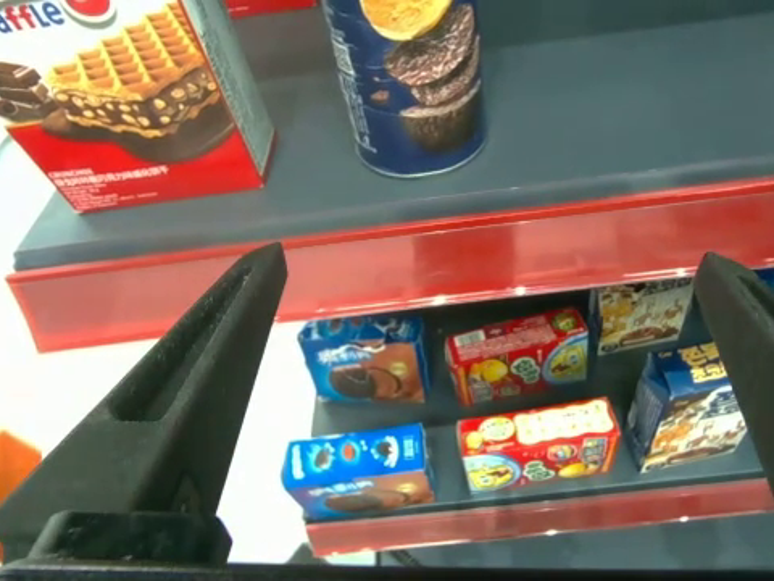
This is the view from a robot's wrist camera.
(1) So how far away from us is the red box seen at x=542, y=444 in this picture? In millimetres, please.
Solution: 435 mm
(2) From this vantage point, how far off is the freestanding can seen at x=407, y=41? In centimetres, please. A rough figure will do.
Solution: 18 cm
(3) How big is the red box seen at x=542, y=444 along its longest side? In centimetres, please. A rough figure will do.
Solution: 13 cm
